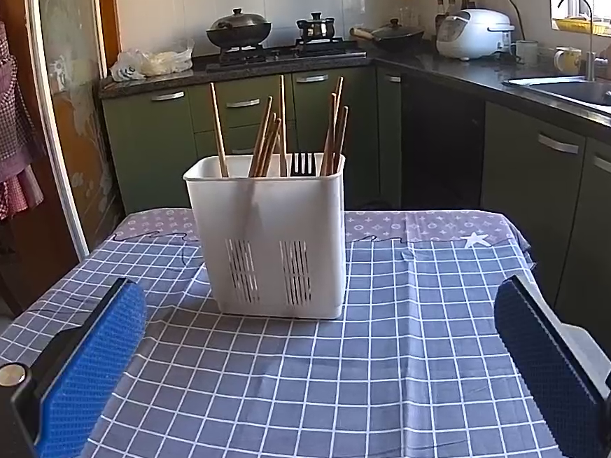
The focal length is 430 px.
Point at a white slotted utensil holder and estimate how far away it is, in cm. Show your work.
Pixel: (274, 234)
Endpoints: (198, 237), (344, 237)
Apparent span = 344 − 198 = 146 px
Real span ≈ 13.8 cm
Depth = focal length × real span ÷ apparent span = 430 × 13.8 ÷ 146 = 40.6 cm
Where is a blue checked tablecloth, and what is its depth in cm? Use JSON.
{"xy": [319, 440], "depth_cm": 27.4}
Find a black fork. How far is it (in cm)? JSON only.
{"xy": [303, 163], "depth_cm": 41.6}
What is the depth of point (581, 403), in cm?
6.2
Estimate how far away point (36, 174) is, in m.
1.247
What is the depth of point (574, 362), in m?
0.068
